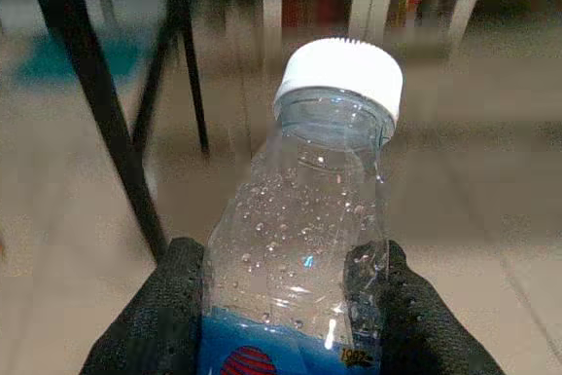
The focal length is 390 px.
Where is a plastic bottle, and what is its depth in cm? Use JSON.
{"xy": [288, 360], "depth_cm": 6.2}
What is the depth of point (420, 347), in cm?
6.3
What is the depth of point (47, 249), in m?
0.924
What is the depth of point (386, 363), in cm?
7.0
